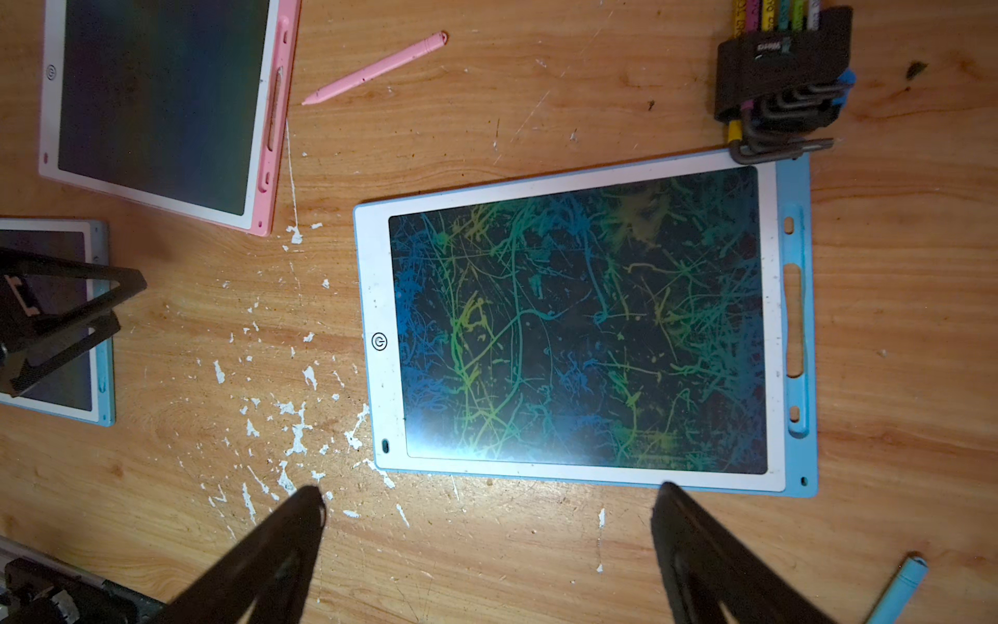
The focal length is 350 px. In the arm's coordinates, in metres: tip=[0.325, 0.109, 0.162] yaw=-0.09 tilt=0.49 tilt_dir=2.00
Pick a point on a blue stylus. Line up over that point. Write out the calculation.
Blue stylus: pixel (899, 592)
Where the gripper would land: (547, 380)
Gap right in the image ≈ 0.192 m
Gap up in the image ≈ -0.096 m
Image right, in the arm's axes = (cos(yaw), sin(yaw)) = (cos(-0.09), sin(-0.09)) = (0.996, -0.090)
Image up, in the arm's axes = (-sin(yaw), cos(yaw)) = (0.090, 0.996)
Move = gap right * image right + gap up * image up = 0.192 * (0.996, -0.090) + (-0.096) * (0.090, 0.996) = (0.183, -0.113) m
New position = tip + move = (0.325, 0.109) + (0.183, -0.113) = (0.508, -0.004) m
Length of the move = sqrt(0.183^2 + (-0.113)^2) = 0.215 m
Lined up already (within 0.02 m)? 0.215 >= 0.02, so no
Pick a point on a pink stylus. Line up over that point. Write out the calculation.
Pink stylus: pixel (434, 42)
Where the gripper would land: (547, 380)
Gap right in the image ≈ -0.079 m
Gap up in the image ≈ 0.213 m
Image right, in the arm's axes = (cos(yaw), sin(yaw)) = (cos(-0.09), sin(-0.09)) = (0.996, -0.090)
Image up, in the arm's axes = (-sin(yaw), cos(yaw)) = (0.090, 0.996)
Move = gap right * image right + gap up * image up = -0.079 * (0.996, -0.090) + 0.213 * (0.090, 0.996) = (-0.060, 0.219) m
New position = tip + move = (0.325, 0.109) + (-0.060, 0.219) = (0.265, 0.328) m
Length of the move = sqrt((-0.060)^2 + 0.219^2) = 0.227 m
Lined up already (within 0.02 m)? 0.227 >= 0.02, so no
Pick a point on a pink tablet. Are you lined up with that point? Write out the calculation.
Pink tablet: pixel (168, 79)
Where the gripper would land: (547, 380)
Gap right in the image ≈ -0.332 m
Gap up in the image ≈ 0.224 m
Image right, in the arm's axes = (cos(yaw), sin(yaw)) = (cos(-0.09), sin(-0.09)) = (0.996, -0.090)
Image up, in the arm's axes = (-sin(yaw), cos(yaw)) = (0.090, 0.996)
Move = gap right * image right + gap up * image up = -0.332 * (0.996, -0.090) + 0.224 * (0.090, 0.996) = (-0.311, 0.253) m
New position = tip + move = (0.325, 0.109) + (-0.311, 0.253) = (0.014, 0.362) m
Length of the move = sqrt((-0.311)^2 + 0.253^2) = 0.401 m
Lined up (within 0.02 m)? 0.401 >= 0.02, so no
